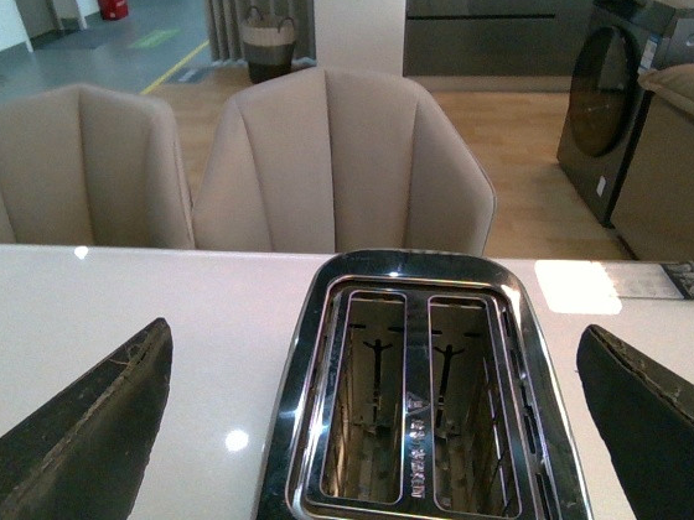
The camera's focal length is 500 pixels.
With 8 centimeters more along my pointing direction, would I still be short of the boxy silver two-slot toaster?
yes

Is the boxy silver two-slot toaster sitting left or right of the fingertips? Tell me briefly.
Looks like right.

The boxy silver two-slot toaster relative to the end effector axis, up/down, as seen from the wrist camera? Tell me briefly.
15 centimeters down.

